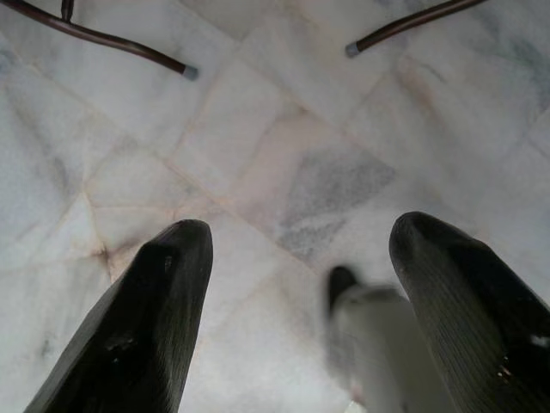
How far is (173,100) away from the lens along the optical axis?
0.716 metres

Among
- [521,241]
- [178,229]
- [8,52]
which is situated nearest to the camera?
[178,229]

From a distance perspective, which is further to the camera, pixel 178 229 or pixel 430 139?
pixel 430 139

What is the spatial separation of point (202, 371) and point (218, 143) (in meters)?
0.443

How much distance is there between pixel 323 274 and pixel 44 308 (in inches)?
22.14

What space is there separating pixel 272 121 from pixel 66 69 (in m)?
0.477

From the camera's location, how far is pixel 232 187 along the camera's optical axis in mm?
686

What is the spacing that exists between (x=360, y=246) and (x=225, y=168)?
0.303m

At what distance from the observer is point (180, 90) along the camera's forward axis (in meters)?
0.717

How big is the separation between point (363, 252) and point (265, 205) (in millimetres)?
207

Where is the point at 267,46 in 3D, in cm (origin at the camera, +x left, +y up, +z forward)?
(1.9, 33.1, 71.2)

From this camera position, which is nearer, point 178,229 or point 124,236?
point 178,229

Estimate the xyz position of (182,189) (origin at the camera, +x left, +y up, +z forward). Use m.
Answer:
(0.189, 0.035, 0.694)

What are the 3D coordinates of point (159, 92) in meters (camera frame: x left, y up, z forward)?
(0.246, 0.240, 0.721)

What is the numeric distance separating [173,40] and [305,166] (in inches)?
15.57

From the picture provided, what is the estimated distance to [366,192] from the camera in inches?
26.08

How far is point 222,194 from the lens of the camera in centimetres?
68.6

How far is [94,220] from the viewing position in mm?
702

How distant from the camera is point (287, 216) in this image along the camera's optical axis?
67.0cm

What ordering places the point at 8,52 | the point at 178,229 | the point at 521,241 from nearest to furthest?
1. the point at 178,229
2. the point at 521,241
3. the point at 8,52

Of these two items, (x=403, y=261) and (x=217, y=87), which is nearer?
(x=403, y=261)

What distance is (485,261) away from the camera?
6.9 centimetres

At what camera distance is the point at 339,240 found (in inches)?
25.88
